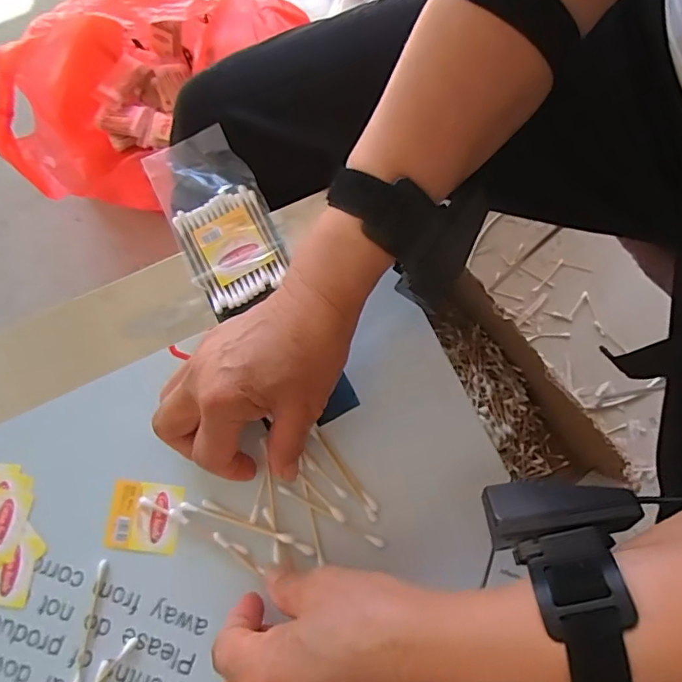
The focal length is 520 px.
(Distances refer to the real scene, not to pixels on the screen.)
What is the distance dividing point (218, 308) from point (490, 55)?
22.0cm

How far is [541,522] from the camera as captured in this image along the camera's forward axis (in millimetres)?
254

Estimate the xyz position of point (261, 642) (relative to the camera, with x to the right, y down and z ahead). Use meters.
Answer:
(-0.036, 0.138, 0.249)

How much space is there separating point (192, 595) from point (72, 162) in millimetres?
653

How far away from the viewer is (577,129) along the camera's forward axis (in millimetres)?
312

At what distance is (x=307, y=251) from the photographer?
281mm

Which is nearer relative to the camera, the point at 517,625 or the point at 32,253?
the point at 517,625

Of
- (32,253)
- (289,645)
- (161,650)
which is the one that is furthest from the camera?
(32,253)

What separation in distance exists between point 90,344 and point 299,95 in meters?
0.21

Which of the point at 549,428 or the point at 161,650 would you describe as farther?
the point at 549,428

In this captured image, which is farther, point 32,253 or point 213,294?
point 32,253

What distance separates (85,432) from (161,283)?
0.11 meters

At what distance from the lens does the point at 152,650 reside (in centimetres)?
31.8

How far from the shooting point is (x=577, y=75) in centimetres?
29.4

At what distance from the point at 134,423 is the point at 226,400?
10.6 centimetres

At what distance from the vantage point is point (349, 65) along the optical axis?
0.32 meters

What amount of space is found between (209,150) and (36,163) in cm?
51.9

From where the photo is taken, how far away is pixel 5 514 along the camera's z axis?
331 millimetres

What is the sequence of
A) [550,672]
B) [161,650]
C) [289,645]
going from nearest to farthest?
[550,672]
[289,645]
[161,650]

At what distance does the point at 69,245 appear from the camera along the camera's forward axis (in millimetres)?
850

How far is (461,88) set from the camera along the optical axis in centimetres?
23.8

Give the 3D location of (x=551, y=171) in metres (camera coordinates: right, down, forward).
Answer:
(0.136, -0.110, 0.329)

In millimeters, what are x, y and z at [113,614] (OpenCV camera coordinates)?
(-134, 160, 322)
